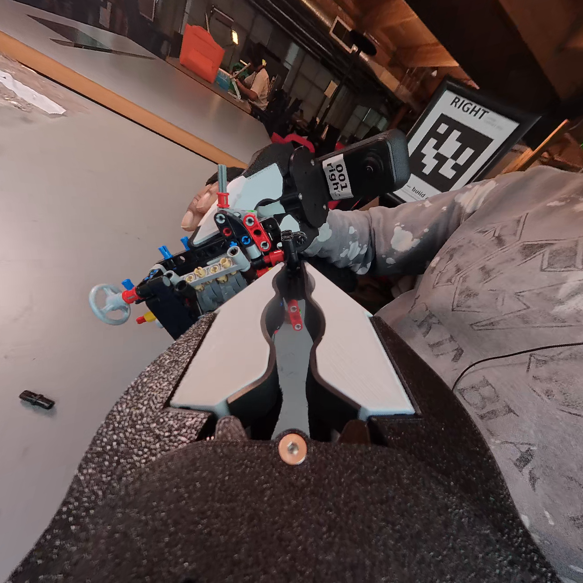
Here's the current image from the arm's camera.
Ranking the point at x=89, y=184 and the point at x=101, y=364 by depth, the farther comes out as the point at x=89, y=184.
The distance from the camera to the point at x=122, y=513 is forty-three millimetres.
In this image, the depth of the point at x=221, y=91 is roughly two thousand two hundred thirty millimetres.
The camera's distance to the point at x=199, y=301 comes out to one hundred forty-nine millimetres.
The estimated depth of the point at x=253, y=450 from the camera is fifty-one millimetres.
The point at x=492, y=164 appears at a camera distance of six hundred twelve millimetres.
